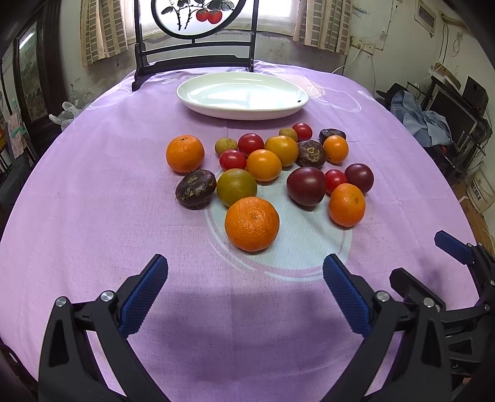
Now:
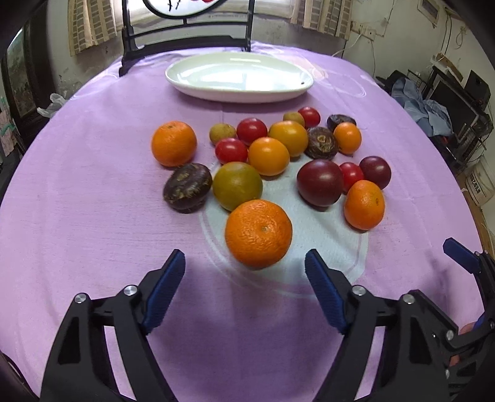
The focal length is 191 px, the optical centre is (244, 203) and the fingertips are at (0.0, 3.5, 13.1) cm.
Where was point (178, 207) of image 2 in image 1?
[187, 204]
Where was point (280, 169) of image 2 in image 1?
[273, 176]
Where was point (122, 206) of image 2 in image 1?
[139, 204]
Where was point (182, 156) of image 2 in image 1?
[193, 164]
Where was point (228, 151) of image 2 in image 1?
[230, 161]
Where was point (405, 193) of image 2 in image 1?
[392, 197]
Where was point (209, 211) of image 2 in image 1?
[213, 208]
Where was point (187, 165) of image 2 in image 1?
[196, 171]
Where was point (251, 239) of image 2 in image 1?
[244, 225]
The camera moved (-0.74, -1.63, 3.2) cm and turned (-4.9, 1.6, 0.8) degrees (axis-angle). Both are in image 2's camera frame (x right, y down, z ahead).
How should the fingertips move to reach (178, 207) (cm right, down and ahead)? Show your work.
Match in image 1: (187, 204)
Lens distortion: small
With the camera's turn undone = (187, 204) rotated by (4.9, -1.6, -0.8) degrees = (181, 188)
Parallax in y = 188 - 207 = -19 px
Pixels from centre = 188 - 203 = -15 px
Depth = (focal length × move down - pixels from centre × move ahead) / parallax = (191 × (-1.63) - (-15) × 3.2) / (-19) = (-311.33 - (-48)) / (-19) = -263.33 / (-19) = 13.9 cm
Right of the camera ≈ -5.0 cm
Down from the camera ≈ 0.3 cm
Offset = (right, down, depth) - fingertips = (-5.0, 0.3, 13.9) - (0.0, 3.5, 13.1) = (-5.0, -3.2, 0.8) cm
Would closing now pinch that exact spot? no
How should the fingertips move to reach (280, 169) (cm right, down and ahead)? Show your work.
Match in image 1: (273, 176)
Lens distortion: small
With the camera's turn undone = (273, 176) rotated by (4.9, -1.6, -0.8) degrees = (267, 159)
Parallax in x = 267 - 280 = -13 px
Pixels from centre = 267 - 244 = 23 px
Depth = (focal length × move right - pixels from centre × move ahead) / parallax = (191 × (-0.74) - 23 × 3.2) / (-13) = (-141.34 - 73.6) / (-13) = -214.94 / (-13) = 16.5 cm
Right of the camera = (x - centre x) × depth / focal length = (280 - 244) × 16.5 / 191 = 3.1 cm
Down from the camera = (y - centre y) × depth / focal length = (169 - 203) × 16.5 / 191 = -2.9 cm
Offset = (right, down, depth) - fingertips = (3.1, -2.9, 16.5) - (0.0, 3.5, 13.1) = (3.1, -6.4, 3.4) cm
Would closing now pinch that exact spot? no
